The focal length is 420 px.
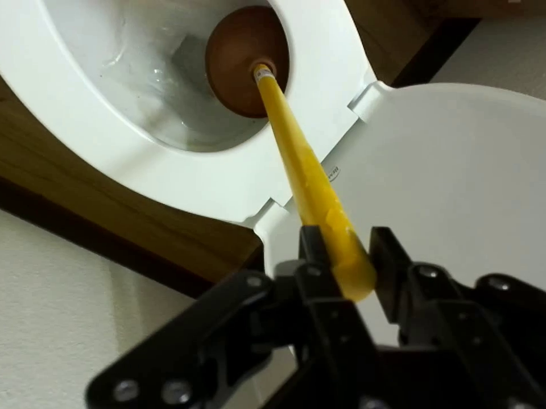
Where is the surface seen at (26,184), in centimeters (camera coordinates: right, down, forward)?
(-52.3, -4.3, 88.8)

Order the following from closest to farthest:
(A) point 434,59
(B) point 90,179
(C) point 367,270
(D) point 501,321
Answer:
(D) point 501,321
(C) point 367,270
(B) point 90,179
(A) point 434,59

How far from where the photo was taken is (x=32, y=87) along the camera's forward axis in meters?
0.454

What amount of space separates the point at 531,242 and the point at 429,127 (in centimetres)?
17.7

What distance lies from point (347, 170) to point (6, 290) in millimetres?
565

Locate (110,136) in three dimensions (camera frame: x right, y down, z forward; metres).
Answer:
(-0.194, -0.081, 0.499)

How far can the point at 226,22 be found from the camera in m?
0.514

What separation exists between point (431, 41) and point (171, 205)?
2.637ft

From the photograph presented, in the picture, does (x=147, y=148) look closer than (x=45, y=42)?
No

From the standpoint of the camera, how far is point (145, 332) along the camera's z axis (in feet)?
2.682

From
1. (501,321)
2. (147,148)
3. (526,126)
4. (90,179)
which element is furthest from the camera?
(90,179)

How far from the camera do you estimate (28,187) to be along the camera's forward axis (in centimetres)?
89.3

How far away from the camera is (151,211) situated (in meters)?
1.001

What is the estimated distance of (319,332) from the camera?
0.091 meters

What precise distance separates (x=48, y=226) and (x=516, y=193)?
84.8 centimetres

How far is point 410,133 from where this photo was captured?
0.509 m

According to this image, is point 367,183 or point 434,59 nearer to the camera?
point 367,183

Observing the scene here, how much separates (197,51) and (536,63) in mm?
629

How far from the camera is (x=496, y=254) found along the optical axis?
1.296 ft

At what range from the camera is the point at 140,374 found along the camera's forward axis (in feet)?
0.277

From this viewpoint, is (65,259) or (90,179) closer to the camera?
(65,259)

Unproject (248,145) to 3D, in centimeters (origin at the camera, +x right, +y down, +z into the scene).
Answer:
(-3.2, -7.8, 54.5)

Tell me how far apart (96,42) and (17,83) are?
0.426 feet
